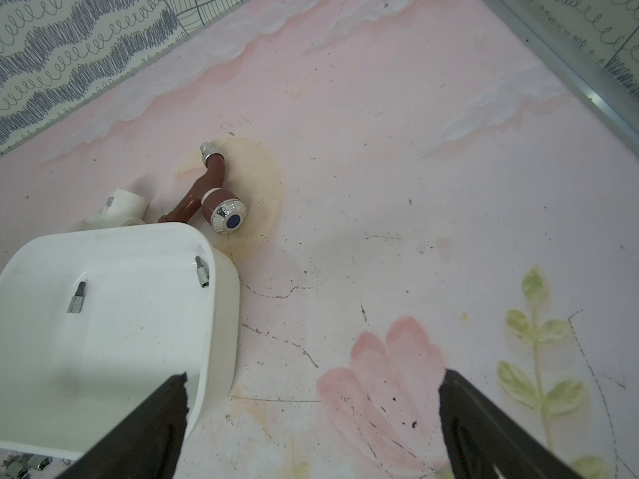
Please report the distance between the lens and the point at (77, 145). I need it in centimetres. Its depth is about 38.0 centimetres.
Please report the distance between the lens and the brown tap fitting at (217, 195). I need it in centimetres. Its depth is about 26.0 centimetres.
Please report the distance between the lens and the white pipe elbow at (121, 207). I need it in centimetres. Its depth is about 28.5 centimetres.
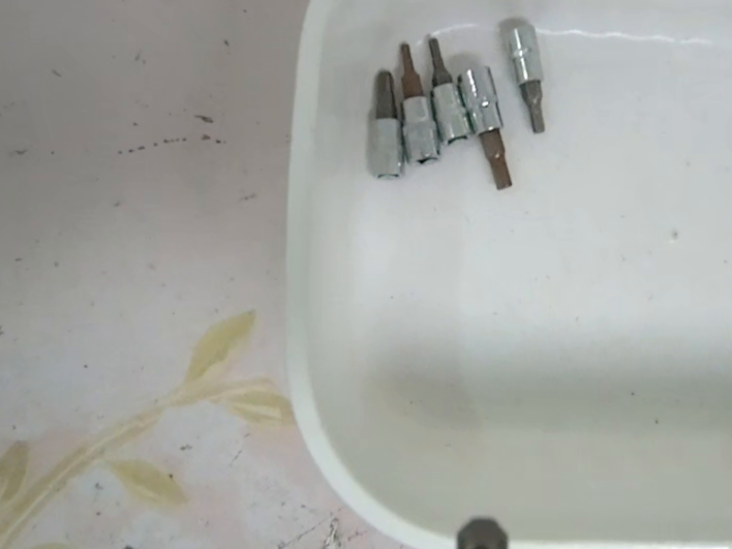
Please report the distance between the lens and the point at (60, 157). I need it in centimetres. Its depth is about 24.9 centimetres.
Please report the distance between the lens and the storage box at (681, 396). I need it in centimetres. Its depth is about 23.1 centimetres.
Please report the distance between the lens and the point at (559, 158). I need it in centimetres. Its depth is about 23.3 centimetres.
